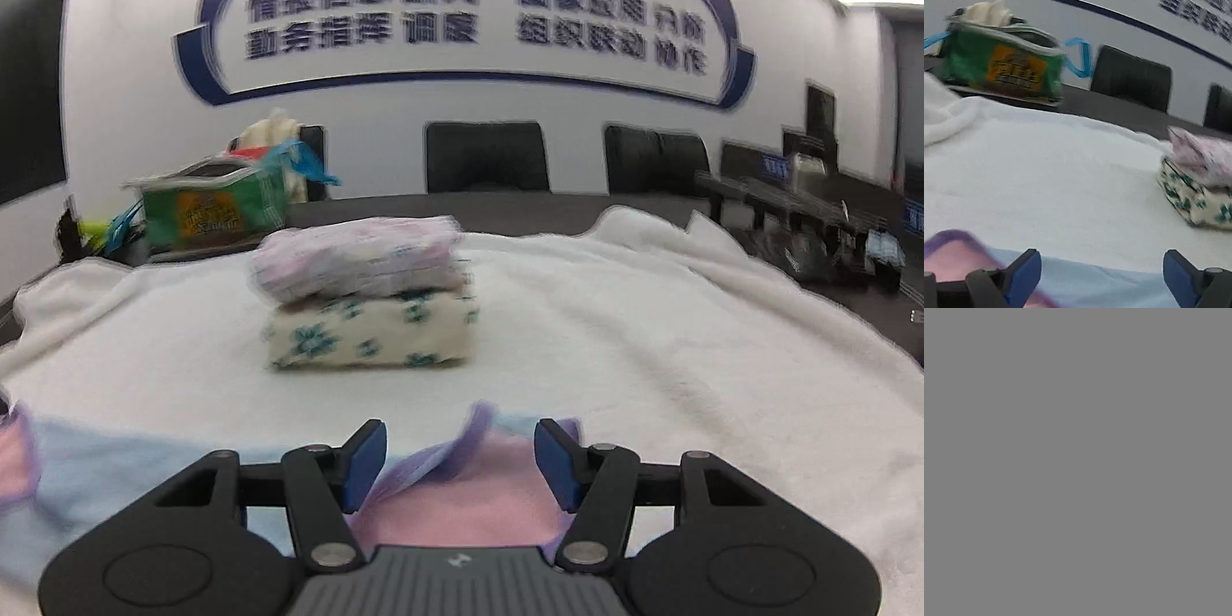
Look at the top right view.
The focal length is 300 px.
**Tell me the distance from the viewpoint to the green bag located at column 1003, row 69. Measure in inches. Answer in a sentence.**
The green bag located at column 1003, row 69 lies at roughly 24.6 inches from the camera.

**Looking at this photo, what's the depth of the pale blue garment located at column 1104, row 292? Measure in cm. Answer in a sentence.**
The distance between the lens and the pale blue garment located at column 1104, row 292 is 20.9 centimetres.

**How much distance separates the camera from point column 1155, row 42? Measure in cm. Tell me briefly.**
The depth of point column 1155, row 42 is 257.4 centimetres.

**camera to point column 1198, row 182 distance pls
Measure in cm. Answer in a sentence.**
Relative to the camera, point column 1198, row 182 sits at a depth of 35.7 centimetres.

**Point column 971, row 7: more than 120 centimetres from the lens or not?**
Yes.

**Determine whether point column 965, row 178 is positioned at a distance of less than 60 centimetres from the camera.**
Yes.

